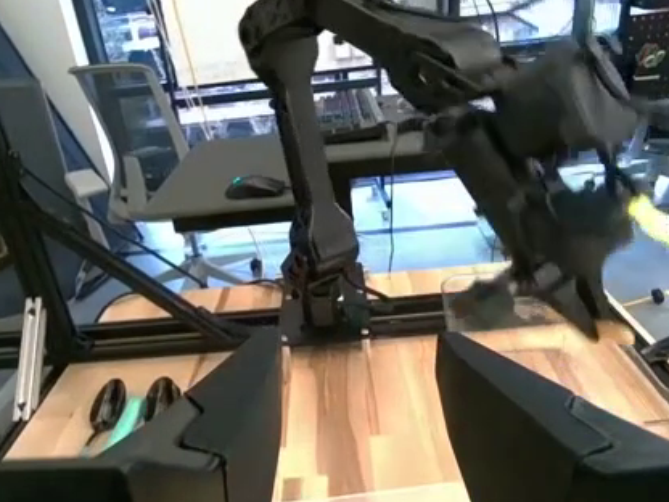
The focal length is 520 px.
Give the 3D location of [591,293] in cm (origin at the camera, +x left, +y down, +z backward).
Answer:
(-20.7, 3.5, -42.3)

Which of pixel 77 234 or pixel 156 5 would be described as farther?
pixel 156 5

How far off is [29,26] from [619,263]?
11.277 feet

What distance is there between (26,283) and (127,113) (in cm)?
170.3

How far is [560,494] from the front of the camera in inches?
2.48

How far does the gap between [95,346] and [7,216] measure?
8.35 inches

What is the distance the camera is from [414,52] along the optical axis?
1.343 ft

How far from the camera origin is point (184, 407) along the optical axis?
6.9 cm

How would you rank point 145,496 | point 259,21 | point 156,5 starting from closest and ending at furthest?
point 145,496 < point 259,21 < point 156,5

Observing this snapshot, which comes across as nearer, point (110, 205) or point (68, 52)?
point (110, 205)

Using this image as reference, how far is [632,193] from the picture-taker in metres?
0.37

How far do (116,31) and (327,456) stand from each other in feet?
11.19

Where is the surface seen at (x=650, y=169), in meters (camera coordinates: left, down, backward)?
(-1.886, -0.484, -3.141)

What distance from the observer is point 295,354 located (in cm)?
69.0

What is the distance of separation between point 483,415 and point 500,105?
0.34 m

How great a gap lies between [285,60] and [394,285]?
385mm

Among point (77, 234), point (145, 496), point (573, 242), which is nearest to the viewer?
point (145, 496)

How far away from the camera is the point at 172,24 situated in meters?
2.90

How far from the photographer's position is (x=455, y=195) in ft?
11.27

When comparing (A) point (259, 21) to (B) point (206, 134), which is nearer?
(A) point (259, 21)

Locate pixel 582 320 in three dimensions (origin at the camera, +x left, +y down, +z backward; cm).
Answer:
(-20.7, 5.9, -43.6)

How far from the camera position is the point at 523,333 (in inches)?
27.09

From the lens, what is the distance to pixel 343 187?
105.4 centimetres
